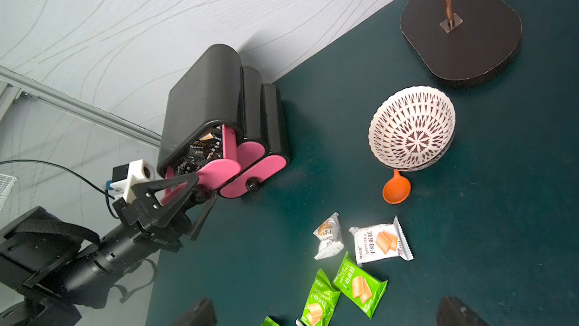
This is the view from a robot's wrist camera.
**Measuring sideways from the patterned bowl at (411, 131), which edge of the frame, right or left, could a ruler reach in the shortest distance?**
right

**Viewed in portrait after a clockwise quarter-turn, does the patterned bowl at (411, 131) lie toward the top or bottom?**
bottom

**Which way should a virtual pan shift the view, right or left, so that the white biscuit-printed packet at (381, 241) drifts toward the edge?**
left

**Would moving the gripper left in the camera's view bring it closer to the white biscuit-printed packet at (381, 241)?**
no

